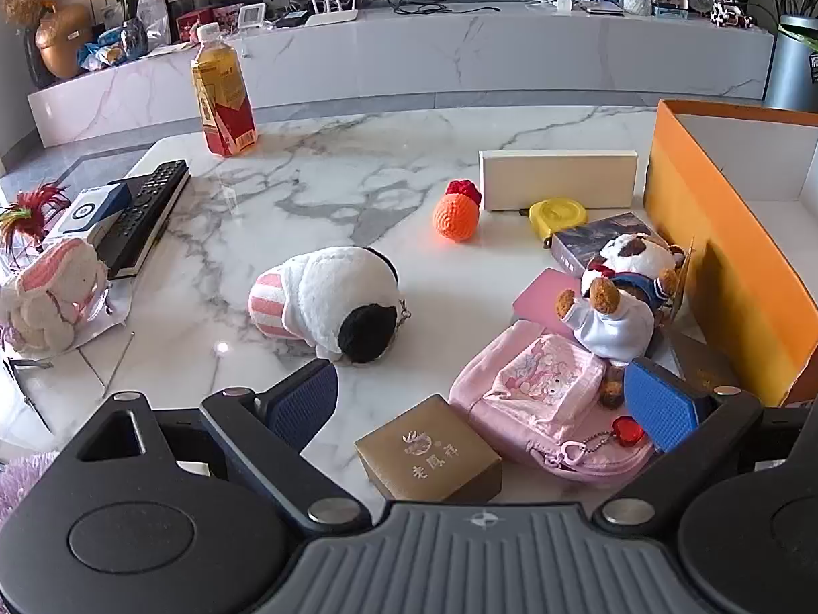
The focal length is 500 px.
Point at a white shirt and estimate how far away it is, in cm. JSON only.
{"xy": [616, 330], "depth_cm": 27.0}
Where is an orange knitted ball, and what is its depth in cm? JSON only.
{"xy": [456, 217], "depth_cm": 43.4}
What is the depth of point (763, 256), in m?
0.27
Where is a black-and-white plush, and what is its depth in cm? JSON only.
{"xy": [333, 301], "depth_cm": 30.7}
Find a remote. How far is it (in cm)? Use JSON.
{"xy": [145, 213], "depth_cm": 45.6}
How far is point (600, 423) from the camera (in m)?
0.27
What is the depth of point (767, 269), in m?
0.27
